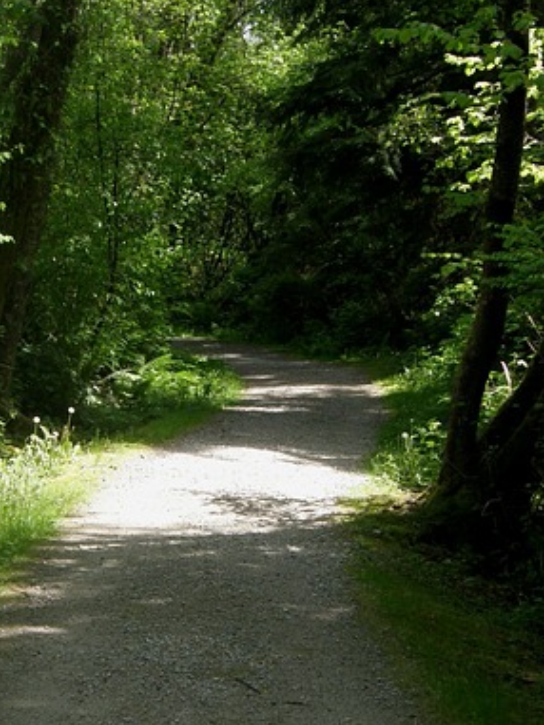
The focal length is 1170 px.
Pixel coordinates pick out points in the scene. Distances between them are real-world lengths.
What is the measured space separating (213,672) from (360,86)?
1437 centimetres

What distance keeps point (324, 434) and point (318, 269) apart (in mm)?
13795

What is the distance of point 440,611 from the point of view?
868 centimetres

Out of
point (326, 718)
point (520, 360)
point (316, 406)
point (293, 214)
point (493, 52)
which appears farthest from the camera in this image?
point (293, 214)

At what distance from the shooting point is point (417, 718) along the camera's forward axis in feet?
21.5

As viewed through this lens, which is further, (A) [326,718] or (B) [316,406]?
(B) [316,406]

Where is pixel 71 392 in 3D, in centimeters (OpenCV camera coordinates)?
(-281, 42, 1630)

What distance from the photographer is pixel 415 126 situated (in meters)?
17.1

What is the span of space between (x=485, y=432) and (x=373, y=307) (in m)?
16.6

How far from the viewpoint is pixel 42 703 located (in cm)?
641

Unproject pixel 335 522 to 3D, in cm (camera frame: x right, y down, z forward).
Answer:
(62, 155, 1129)

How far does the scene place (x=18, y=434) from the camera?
1424 centimetres

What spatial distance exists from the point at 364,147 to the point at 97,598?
570 inches

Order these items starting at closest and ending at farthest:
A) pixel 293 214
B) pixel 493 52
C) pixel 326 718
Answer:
pixel 326 718, pixel 493 52, pixel 293 214

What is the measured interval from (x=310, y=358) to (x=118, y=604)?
2026cm

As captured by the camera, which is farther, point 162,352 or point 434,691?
point 162,352

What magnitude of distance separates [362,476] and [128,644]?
21.7 feet

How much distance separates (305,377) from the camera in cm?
2430

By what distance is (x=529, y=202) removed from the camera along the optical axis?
521 inches

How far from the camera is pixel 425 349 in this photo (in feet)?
69.5

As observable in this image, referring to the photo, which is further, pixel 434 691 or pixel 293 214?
pixel 293 214

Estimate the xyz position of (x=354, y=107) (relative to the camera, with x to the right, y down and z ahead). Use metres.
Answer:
(1.42, -4.38, 20.62)

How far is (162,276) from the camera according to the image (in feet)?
63.4
